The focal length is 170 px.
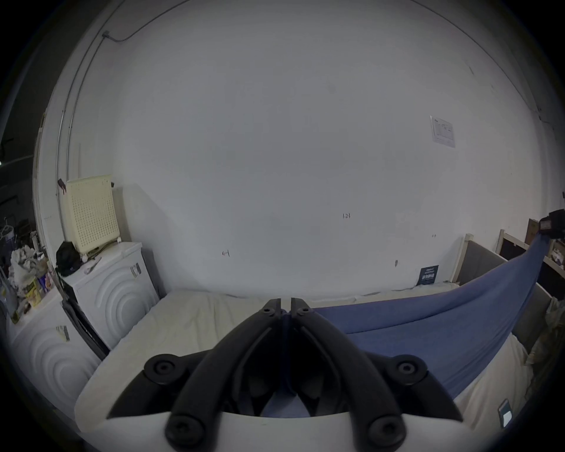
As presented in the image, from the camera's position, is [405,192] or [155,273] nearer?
[405,192]

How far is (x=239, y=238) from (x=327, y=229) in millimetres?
454

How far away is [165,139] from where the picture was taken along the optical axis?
29.77 inches

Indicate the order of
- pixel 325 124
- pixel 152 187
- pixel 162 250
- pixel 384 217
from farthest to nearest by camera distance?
pixel 162 250 > pixel 152 187 > pixel 384 217 > pixel 325 124

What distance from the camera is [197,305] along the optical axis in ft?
2.63

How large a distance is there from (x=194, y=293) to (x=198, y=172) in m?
0.73

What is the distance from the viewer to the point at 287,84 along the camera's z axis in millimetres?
629

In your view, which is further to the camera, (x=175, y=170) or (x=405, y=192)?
(x=175, y=170)

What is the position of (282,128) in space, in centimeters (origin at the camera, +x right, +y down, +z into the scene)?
(-0.2, -46.1, 70.0)

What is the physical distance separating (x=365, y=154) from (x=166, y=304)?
135.0 centimetres

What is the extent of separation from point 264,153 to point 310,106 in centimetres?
31.8

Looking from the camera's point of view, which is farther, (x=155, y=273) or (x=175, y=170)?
(x=155, y=273)

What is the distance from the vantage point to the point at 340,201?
766 mm

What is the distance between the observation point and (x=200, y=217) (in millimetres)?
865

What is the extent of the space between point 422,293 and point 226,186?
1.28 m

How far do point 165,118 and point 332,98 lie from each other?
0.96 metres

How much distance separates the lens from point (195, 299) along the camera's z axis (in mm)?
854

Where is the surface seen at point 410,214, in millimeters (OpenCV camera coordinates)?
(693, -65, 740)

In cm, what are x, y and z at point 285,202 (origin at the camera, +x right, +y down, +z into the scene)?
(1.0, -11.6, 79.5)

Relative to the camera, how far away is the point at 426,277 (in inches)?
32.39

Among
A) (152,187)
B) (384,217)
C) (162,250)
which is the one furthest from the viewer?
(162,250)

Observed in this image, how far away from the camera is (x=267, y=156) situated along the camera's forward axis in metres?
0.75

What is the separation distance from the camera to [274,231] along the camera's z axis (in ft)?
2.75
